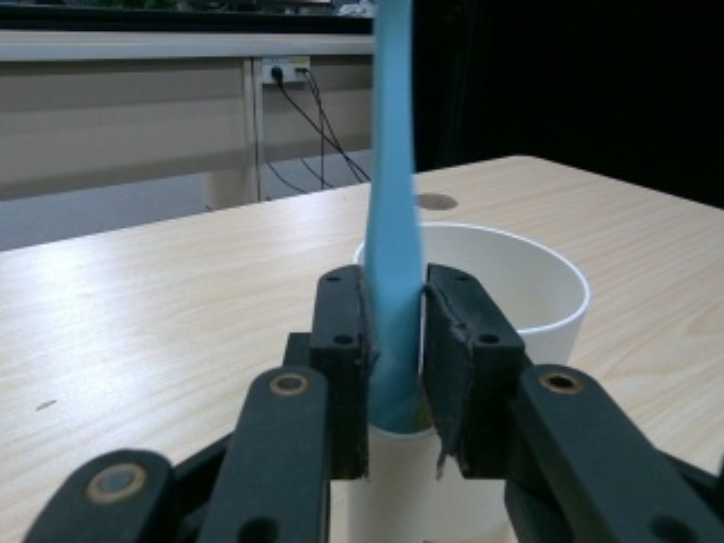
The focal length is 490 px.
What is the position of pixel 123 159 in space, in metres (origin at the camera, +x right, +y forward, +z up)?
(-0.683, 1.391, 0.321)

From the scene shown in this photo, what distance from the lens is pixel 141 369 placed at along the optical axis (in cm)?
25.5

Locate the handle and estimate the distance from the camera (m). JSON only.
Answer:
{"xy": [394, 227], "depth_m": 0.095}

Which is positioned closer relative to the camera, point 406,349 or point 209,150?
point 406,349

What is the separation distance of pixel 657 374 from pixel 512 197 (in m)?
0.292

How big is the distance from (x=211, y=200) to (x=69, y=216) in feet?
1.763

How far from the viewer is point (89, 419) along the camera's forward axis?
223mm

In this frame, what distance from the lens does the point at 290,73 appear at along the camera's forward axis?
1.571m

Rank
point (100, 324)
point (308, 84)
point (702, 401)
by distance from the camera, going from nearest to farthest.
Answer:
point (702, 401) → point (100, 324) → point (308, 84)

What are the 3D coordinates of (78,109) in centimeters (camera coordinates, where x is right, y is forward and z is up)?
(-74.3, 126.7, 42.4)

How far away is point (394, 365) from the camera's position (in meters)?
0.099

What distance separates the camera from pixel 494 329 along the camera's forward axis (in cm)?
7.9

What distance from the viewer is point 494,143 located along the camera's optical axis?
1361 mm

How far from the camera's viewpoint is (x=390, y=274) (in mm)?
97

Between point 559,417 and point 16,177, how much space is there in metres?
1.528

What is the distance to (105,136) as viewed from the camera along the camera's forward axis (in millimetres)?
1335

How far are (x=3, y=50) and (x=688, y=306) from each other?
1372 millimetres

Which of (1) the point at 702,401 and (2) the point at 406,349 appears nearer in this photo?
(2) the point at 406,349
